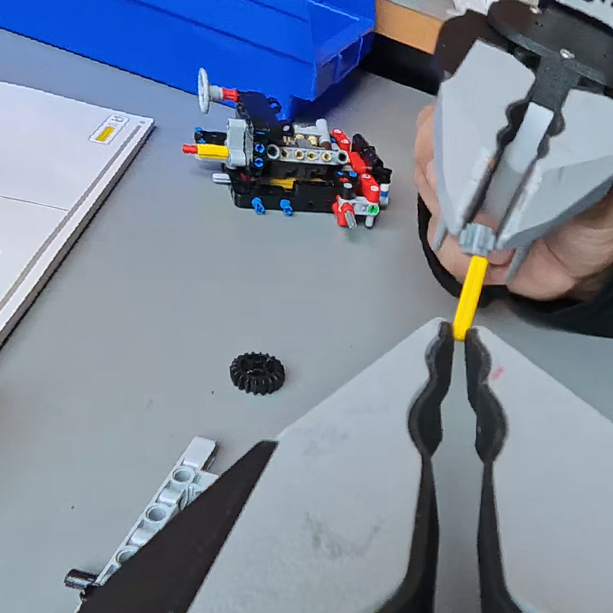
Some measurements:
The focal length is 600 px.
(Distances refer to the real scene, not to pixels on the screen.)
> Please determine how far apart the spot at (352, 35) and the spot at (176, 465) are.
Approximately 44.8 cm
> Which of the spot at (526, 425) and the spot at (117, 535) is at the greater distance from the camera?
The spot at (117, 535)
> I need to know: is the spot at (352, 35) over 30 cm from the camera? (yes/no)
Yes
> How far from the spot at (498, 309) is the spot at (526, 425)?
Approximately 25.5 cm
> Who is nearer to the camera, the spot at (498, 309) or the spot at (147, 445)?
The spot at (147, 445)
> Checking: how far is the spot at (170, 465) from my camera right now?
Approximately 21.8 cm
